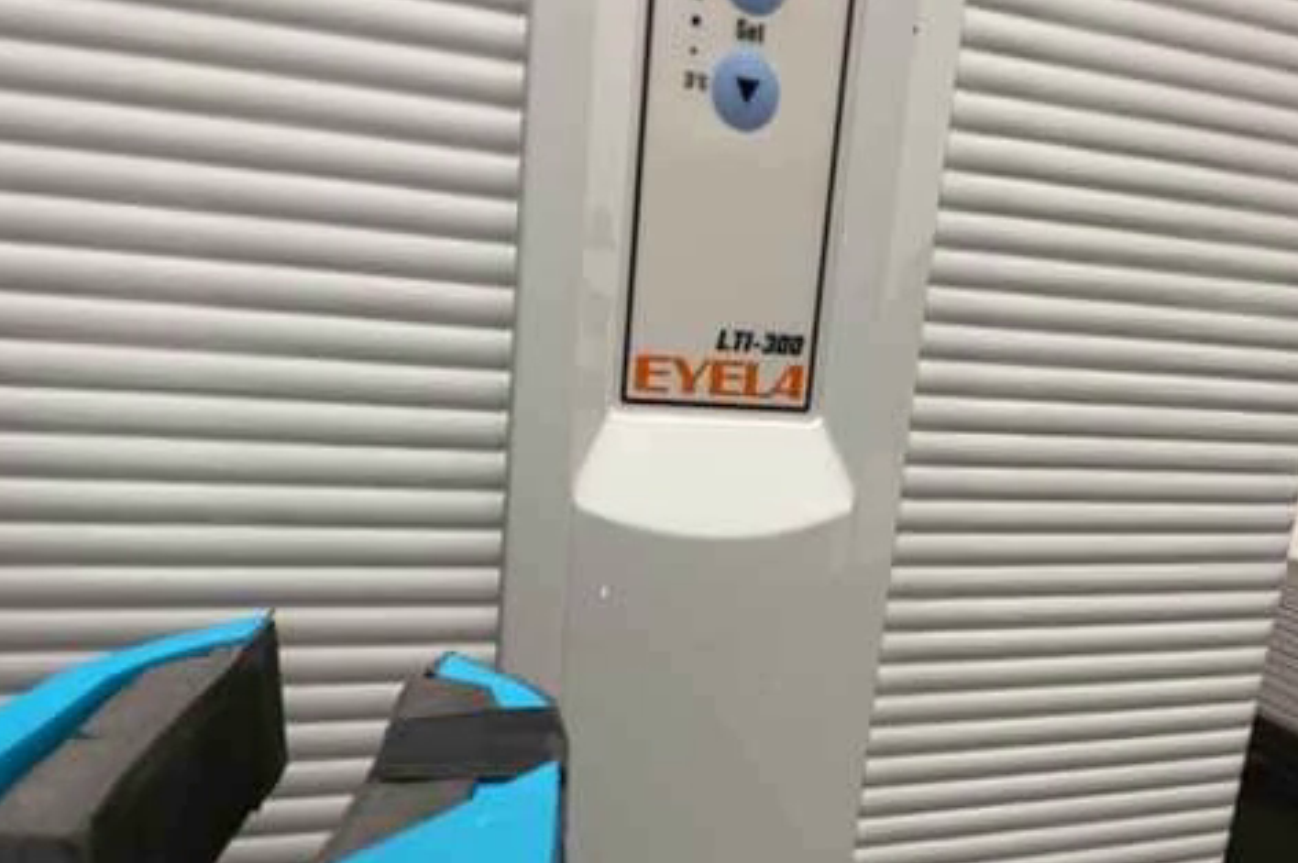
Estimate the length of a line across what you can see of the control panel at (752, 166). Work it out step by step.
Actual size ~ 3.8 cm
Edges: (640, 158), (834, 173)
Size in the image = sqrt((834 - 640)**2 + (173 - 158)**2) = 195 px
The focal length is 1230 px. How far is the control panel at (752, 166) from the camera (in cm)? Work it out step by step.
Distance = focal length * actual size / size in the image = 1230 * 3.8 / 195 = 24.0 cm
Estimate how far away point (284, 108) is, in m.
0.198
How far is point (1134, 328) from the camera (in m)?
0.267
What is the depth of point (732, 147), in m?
0.226
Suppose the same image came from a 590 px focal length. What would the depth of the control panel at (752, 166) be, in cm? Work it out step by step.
Distance = focal length * actual size / size in the image = 590 * 3.8 / 195 = 11.5 cm
